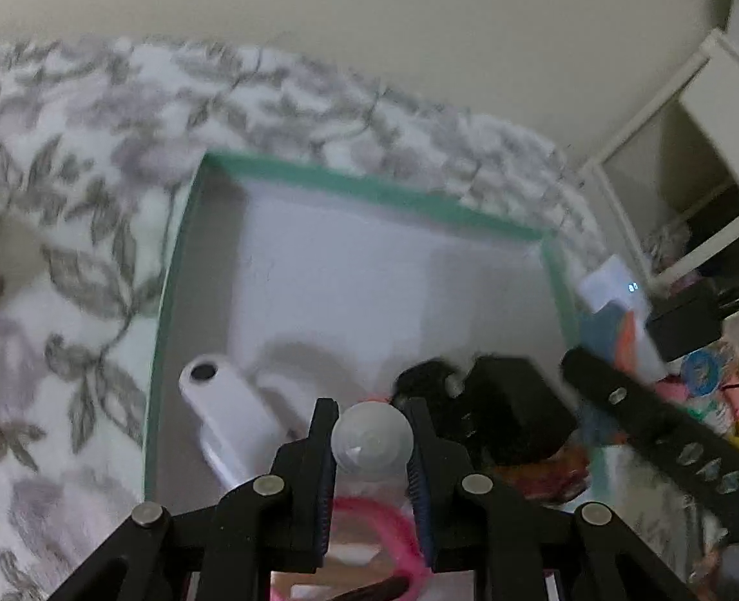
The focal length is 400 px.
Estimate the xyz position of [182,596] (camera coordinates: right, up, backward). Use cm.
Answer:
(-3.9, -6.2, -5.9)

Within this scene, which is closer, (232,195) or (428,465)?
(428,465)

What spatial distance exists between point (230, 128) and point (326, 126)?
0.234 feet

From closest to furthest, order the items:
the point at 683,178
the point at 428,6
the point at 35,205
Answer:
the point at 35,205 < the point at 428,6 < the point at 683,178

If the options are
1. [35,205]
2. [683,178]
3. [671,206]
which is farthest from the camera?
[671,206]

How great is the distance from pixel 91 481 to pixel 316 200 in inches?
7.24

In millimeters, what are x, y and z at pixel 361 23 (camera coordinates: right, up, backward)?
(-7, 254, -299)

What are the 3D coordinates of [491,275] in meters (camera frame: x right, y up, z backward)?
(0.082, 0.017, -0.258)

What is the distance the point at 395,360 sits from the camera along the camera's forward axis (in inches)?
7.90

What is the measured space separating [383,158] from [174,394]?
0.687ft

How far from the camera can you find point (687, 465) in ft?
0.26

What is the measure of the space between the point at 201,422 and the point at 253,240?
9.6 centimetres

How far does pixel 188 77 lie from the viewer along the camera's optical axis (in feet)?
0.80

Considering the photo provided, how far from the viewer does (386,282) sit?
0.22 m

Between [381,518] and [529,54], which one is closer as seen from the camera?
[381,518]

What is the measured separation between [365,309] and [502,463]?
10.4 cm

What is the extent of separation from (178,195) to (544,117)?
0.41 m

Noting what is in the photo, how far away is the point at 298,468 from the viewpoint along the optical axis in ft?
0.29

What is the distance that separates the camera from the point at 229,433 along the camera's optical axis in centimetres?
11.2

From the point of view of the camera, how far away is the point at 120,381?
0.14 meters

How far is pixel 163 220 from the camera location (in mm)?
187

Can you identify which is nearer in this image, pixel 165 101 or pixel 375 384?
pixel 375 384

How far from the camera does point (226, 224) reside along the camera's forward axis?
0.20 m
